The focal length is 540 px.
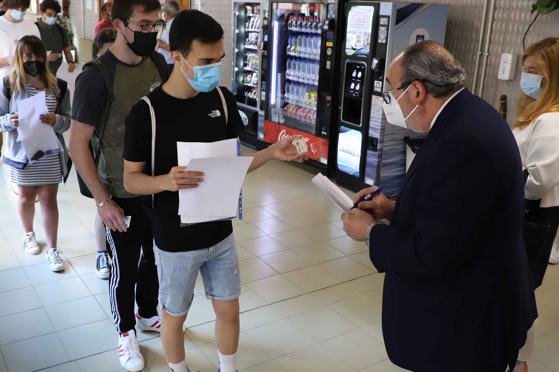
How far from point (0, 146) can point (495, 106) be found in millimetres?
5396

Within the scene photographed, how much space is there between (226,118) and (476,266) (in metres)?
1.16

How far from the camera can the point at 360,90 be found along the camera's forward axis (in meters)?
5.58

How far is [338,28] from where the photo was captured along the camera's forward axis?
575cm

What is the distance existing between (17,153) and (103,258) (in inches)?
35.9

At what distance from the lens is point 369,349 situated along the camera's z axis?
3.09 m

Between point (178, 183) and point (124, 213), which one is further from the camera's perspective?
point (124, 213)

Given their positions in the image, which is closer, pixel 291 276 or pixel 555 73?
pixel 555 73

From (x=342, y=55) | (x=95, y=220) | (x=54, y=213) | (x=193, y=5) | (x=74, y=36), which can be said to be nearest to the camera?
(x=54, y=213)

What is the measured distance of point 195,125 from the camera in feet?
6.91

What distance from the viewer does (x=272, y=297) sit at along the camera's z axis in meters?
3.60

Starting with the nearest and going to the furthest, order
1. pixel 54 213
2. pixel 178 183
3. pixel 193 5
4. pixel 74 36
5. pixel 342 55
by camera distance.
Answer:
1. pixel 178 183
2. pixel 54 213
3. pixel 342 55
4. pixel 193 5
5. pixel 74 36

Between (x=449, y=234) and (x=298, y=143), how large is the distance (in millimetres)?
791

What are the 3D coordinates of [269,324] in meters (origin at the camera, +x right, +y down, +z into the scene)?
(-0.06, 0.84, 3.27)

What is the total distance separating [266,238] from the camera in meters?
4.59

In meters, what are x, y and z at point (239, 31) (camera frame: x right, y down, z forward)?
(-0.57, -2.18, 7.57)

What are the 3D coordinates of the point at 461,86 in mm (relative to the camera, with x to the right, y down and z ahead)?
(553, -302, 1659)

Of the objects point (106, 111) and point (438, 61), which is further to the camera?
point (106, 111)

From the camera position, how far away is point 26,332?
9.93 feet

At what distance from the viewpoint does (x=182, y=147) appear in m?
2.03

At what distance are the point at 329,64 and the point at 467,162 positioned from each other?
4.60 meters

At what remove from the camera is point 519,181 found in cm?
154

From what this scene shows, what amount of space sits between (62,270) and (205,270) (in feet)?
6.22
